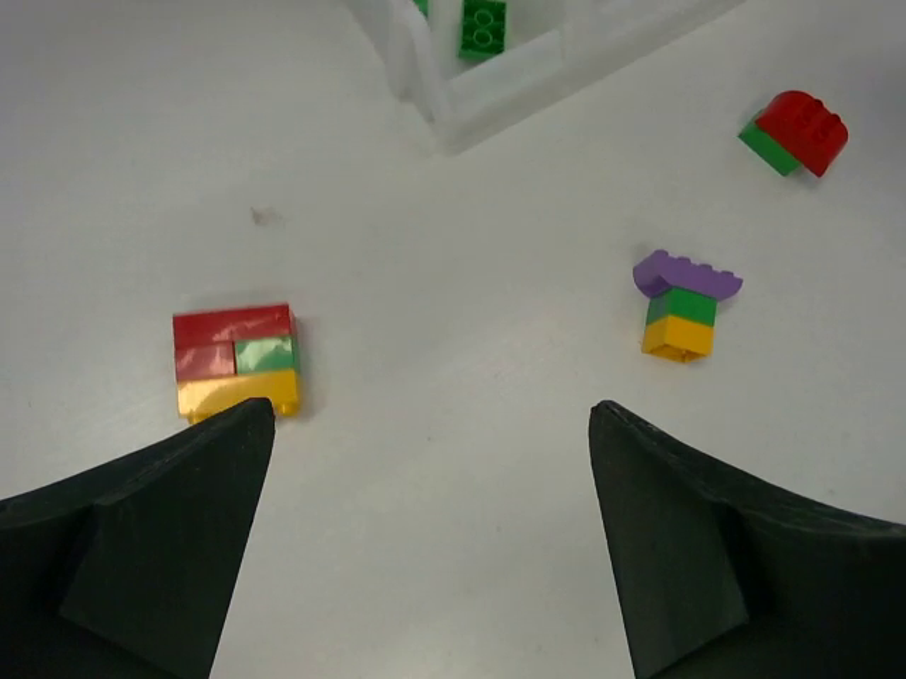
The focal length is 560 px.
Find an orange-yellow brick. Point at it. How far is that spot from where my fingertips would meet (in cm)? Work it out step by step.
Where the fingertips would meet: at (426, 411), depth: about 14.9 cm
Orange-yellow brick: at (674, 338), depth: about 34.3 cm
Ahead = object depth - fingertip depth = 34.3 - 14.9 = 19.4 cm
Right of the fingertips: about 14.7 cm
Down from the fingertips: about -2.3 cm
Straight-line distance = sqrt(ahead^2 + right^2 + down^2) = sqrt(19.4^2 + 14.7^2 + (-2.3)^2) = 24.4 cm
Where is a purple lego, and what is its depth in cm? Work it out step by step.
Position in the image: (661, 272)
Opposite edges: (633, 272), (736, 277)
Size in pixels = sqrt((736 - 633)^2 + (277 - 272)^2) = 103 px
Real size: about 6.5 cm
Depth = focal length * real size / size in pixels = 560 * 6.5 / 103 = 35.3 cm
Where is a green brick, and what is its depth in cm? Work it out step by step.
Position in the image: (681, 303)
Opposite edges: (649, 306), (717, 308)
Size in pixels = sqrt((717 - 649)^2 + (308 - 306)^2) = 68 px
Real size: about 4.2 cm
Depth = focal length * real size / size in pixels = 560 * 4.2 / 68 = 34.6 cm
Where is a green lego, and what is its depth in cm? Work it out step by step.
Position in the image: (483, 41)
Opposite edges: (462, 28), (506, 32)
Size in pixels = sqrt((506 - 462)^2 + (32 - 28)^2) = 44 px
Real size: about 3.0 cm
Depth = focal length * real size / size in pixels = 560 * 3.0 / 44 = 38.2 cm
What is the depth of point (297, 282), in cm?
34.8
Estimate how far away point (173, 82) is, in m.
0.364
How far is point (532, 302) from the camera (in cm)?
36.7
